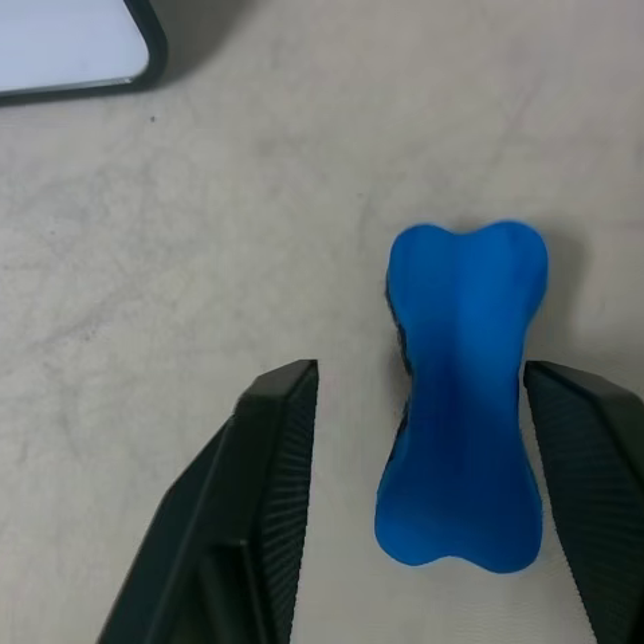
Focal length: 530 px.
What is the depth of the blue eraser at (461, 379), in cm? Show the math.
Physical span ~ 6.4 cm
Edges: (458, 556), (465, 234)
Apparent span = sqrt((465 - 458)**2 + (556 - 234)**2) = 322 px
Depth = focal length * physical span / apparent span = 530 * 6.4 / 322 = 10.5 cm
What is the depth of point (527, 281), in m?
0.11
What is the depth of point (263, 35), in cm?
14.4
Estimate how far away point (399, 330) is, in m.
0.12
